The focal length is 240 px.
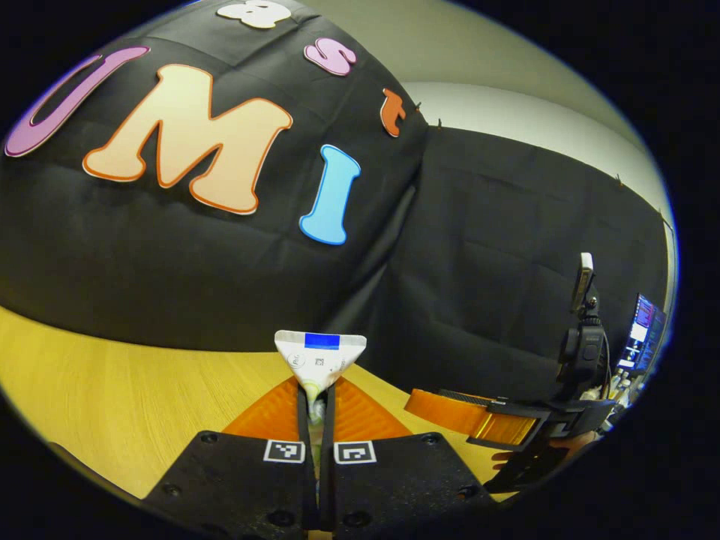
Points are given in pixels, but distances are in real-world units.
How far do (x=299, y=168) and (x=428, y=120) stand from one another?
36.63 inches

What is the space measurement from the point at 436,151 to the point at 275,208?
0.821 m

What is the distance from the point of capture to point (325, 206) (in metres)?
0.569

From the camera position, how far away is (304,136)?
47.4 centimetres

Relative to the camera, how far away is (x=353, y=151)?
2.035ft

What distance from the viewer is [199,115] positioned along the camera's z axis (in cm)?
27.3

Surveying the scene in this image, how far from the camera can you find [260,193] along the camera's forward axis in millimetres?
430

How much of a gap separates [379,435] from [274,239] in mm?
473

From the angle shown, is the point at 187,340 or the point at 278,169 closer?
the point at 187,340

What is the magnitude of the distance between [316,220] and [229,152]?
272mm

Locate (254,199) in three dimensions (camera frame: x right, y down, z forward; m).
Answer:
(-0.203, -0.161, 0.423)

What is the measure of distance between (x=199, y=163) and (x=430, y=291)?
77.1cm

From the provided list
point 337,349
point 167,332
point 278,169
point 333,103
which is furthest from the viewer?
point 333,103

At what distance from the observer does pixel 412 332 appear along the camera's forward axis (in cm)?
78.2

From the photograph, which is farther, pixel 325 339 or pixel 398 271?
pixel 398 271

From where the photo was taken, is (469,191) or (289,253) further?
(469,191)

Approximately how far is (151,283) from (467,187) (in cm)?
103.0

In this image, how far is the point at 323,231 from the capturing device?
0.581 m

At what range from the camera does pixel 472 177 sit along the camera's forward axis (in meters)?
0.824

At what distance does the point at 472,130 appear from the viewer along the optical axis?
838 millimetres

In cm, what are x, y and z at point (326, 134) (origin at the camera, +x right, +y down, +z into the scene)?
(-7.0, -39.9, 52.8)

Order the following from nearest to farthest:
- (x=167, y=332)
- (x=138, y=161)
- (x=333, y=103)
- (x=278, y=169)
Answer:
(x=138, y=161)
(x=167, y=332)
(x=278, y=169)
(x=333, y=103)

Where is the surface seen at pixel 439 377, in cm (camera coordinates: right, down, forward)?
(28.7, 41.0, 72.1)
